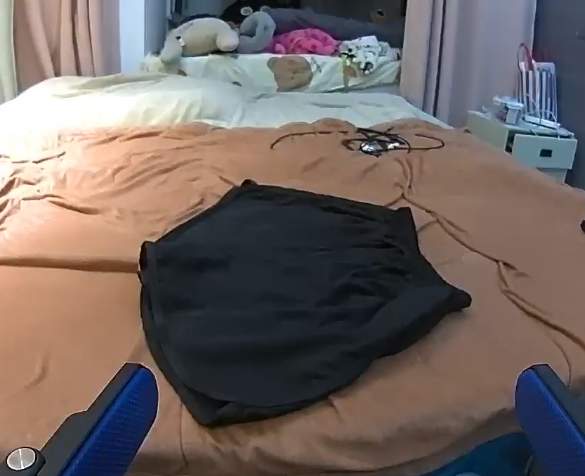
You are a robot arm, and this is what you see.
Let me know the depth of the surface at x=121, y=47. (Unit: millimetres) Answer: The camera is 1699 mm from the surface at x=121, y=47.
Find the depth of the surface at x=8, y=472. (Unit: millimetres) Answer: The depth is 62 mm.
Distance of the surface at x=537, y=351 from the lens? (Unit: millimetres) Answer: Somewhere near 368 mm.
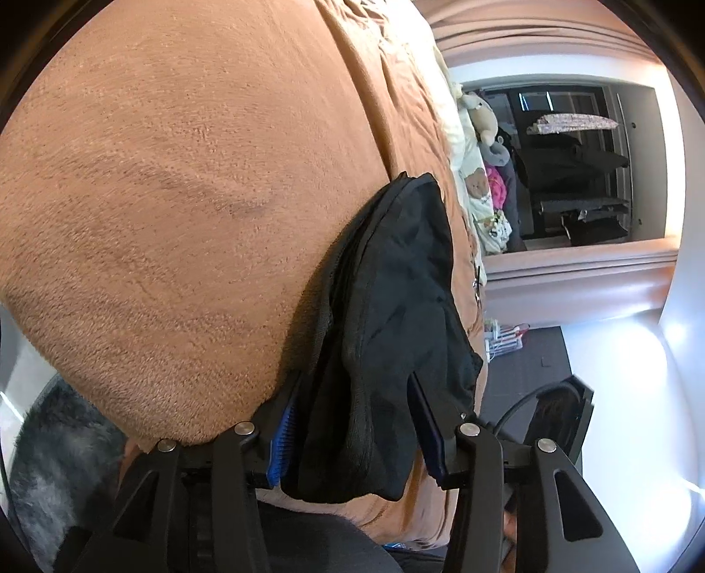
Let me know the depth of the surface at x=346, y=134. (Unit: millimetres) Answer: The camera is 195 mm from the surface at x=346, y=134.
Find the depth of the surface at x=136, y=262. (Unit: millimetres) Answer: The depth is 60 mm.
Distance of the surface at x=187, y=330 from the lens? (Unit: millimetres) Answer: Somewhere near 76 mm.
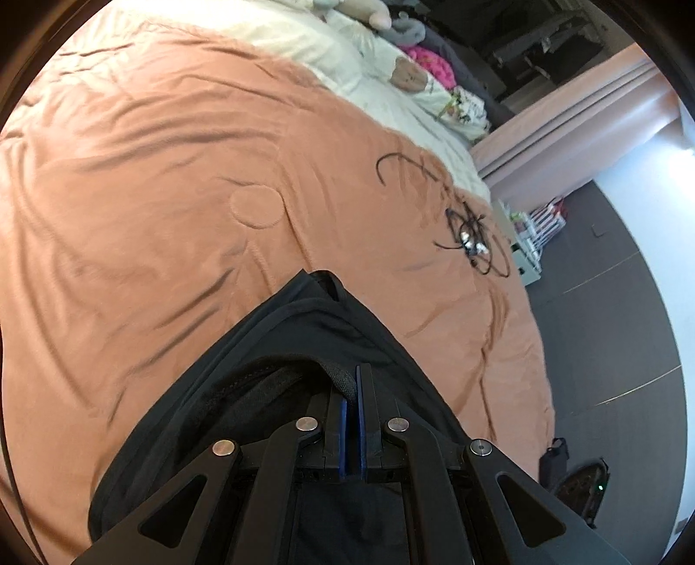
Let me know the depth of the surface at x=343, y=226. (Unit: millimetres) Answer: The camera is 280 mm from the surface at x=343, y=226.
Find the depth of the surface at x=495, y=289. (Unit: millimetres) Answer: The depth is 468 mm.
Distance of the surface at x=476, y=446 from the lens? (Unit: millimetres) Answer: Somewhere near 62 mm.
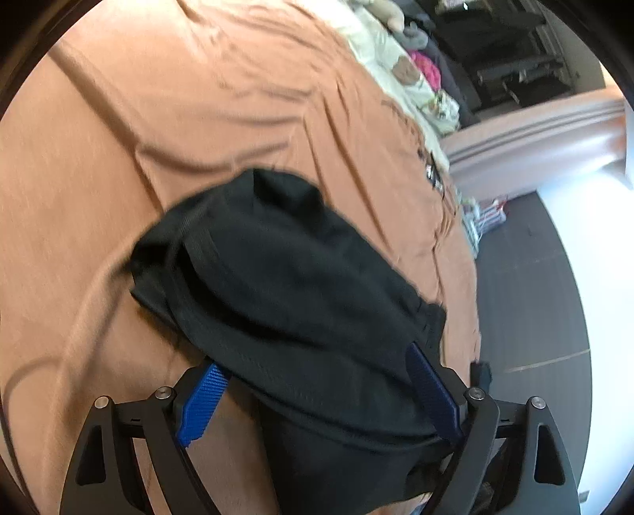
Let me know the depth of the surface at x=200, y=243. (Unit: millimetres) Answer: The camera is 100 mm from the surface at x=200, y=243.
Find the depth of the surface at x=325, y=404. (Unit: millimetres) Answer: The depth is 122 mm.
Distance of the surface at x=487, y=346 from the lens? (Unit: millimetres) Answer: Somewhere near 1196 mm.
